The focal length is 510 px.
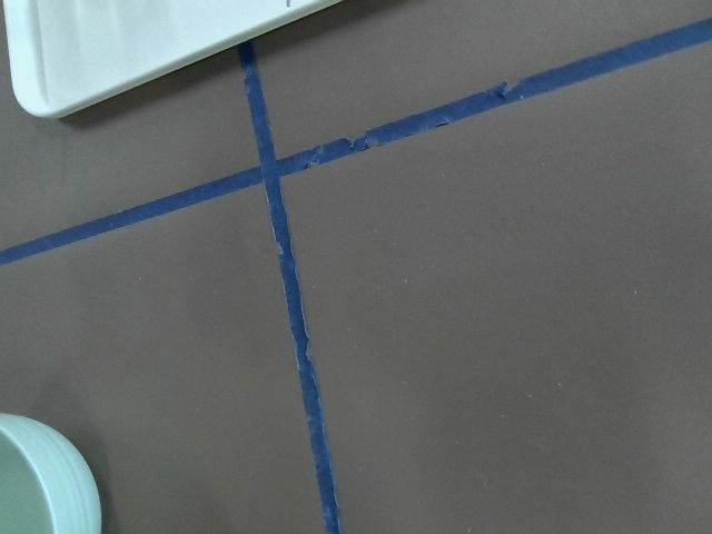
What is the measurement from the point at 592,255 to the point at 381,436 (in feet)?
0.445

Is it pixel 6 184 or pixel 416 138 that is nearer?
pixel 416 138

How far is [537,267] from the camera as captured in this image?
243 mm

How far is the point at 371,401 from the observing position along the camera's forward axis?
0.266 m

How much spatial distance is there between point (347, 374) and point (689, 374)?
15.6 centimetres

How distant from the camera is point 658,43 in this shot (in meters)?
0.232

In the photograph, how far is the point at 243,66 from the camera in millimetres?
301

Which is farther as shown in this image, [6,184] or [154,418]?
[6,184]

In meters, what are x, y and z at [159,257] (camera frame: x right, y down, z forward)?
(-0.120, -0.005, 0.313)

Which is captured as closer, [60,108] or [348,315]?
[348,315]

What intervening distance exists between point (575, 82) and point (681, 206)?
74mm

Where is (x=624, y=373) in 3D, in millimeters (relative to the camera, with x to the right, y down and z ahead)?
(119, 48, 229)

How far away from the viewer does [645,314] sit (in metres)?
0.228

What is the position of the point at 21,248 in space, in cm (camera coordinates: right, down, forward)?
(-23.0, -1.1, 35.1)

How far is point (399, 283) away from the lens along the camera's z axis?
264 millimetres

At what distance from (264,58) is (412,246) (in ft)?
0.462

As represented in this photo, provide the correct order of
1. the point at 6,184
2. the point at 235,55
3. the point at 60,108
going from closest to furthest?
the point at 235,55
the point at 60,108
the point at 6,184

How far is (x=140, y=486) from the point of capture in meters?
0.308

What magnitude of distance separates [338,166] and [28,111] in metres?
0.219

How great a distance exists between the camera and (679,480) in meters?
0.220

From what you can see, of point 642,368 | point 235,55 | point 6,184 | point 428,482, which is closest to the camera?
point 642,368

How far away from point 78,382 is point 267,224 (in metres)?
0.165

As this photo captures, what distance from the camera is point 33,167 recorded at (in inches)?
13.81
